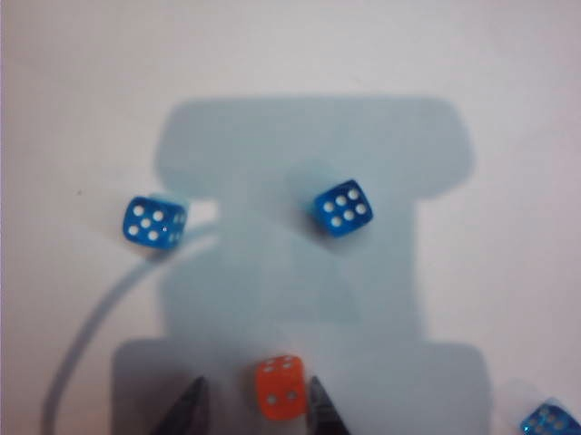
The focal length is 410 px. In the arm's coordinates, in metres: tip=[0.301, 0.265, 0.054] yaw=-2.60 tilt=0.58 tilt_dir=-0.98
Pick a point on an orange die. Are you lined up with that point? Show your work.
Orange die: at (281, 391)
Going straight down, the gripper lands at: (262, 363)
Offset right in the picture ≈ 0.005 m
Offset up in the picture ≈ -0.005 m
Picture right, in the arm's axes = (cos(yaw), sin(yaw)) = (cos(-2.60), sin(-2.60)) = (-0.857, -0.516)
Picture up, in the arm's axes = (-sin(yaw), cos(yaw)) = (0.516, -0.857)
Move = offset right × picture right + offset up × picture up = 0.005 × (-0.857, -0.516) + (-0.005) × (0.516, -0.857) = (-0.007, 0.002) m
Goal = tip + move = (0.301, 0.265) + (-0.007, 0.002) = (0.294, 0.267) m
Length of the move = √((-0.007)² + 0.002²) = 0.007 m
Lined up (within 0.02 m)? 0.007 < 0.02, so yes
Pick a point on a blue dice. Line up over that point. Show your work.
Blue dice: at (341, 208)
Going straight down, the gripper lands at: (262, 363)
Offset right in the picture ≈ 0.019 m
Offset up in the picture ≈ 0.040 m
Picture right, in the arm's axes = (cos(yaw), sin(yaw)) = (cos(-2.60), sin(-2.60)) = (-0.857, -0.516)
Picture up, in the arm's axes = (-sin(yaw), cos(yaw)) = (0.516, -0.857)
Move = offset right × picture right + offset up × picture up = 0.019 × (-0.857, -0.516) + 0.040 × (0.516, -0.857) = (0.004, -0.044) m
Goal = tip + move = (0.301, 0.265) + (0.004, -0.044) = (0.305, 0.221) m
Length of the move = √(0.004² + (-0.044)²) = 0.044 m
Lined up to begin with (within 0.02 m)? 0.044 ≥ 0.02, so no
